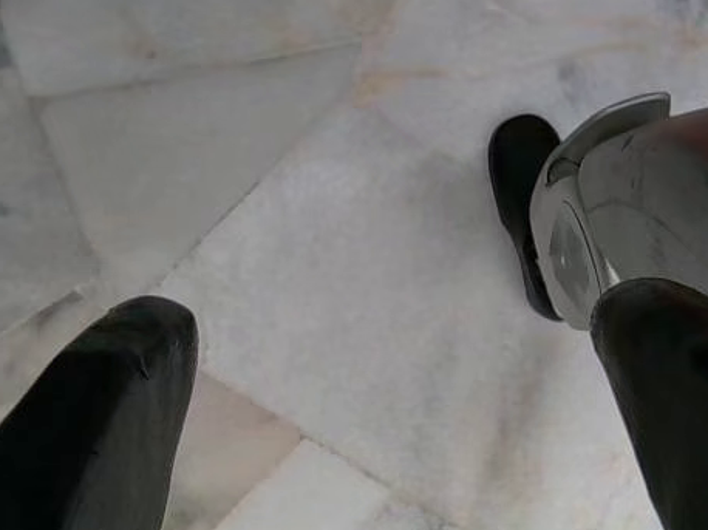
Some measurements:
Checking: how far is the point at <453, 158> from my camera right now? 598 mm
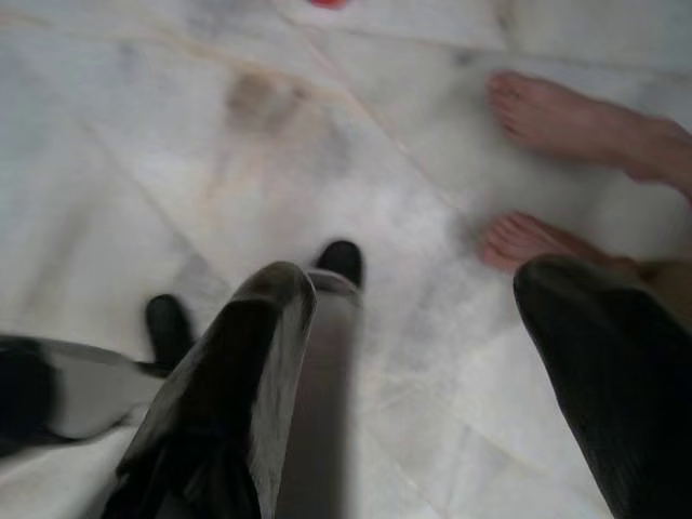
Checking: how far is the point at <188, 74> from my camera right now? 645 mm
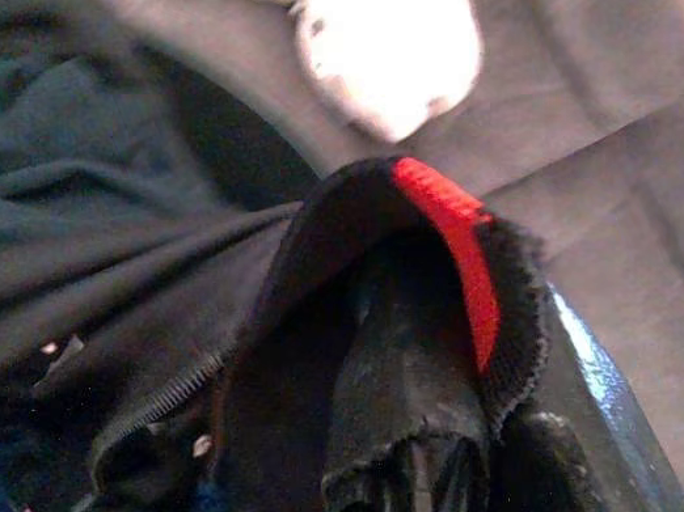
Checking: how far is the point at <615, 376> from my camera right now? 69 mm
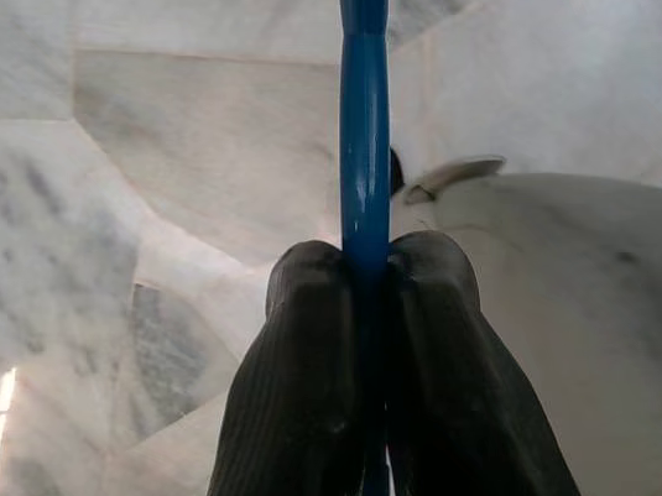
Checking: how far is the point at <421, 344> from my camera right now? 66 mm
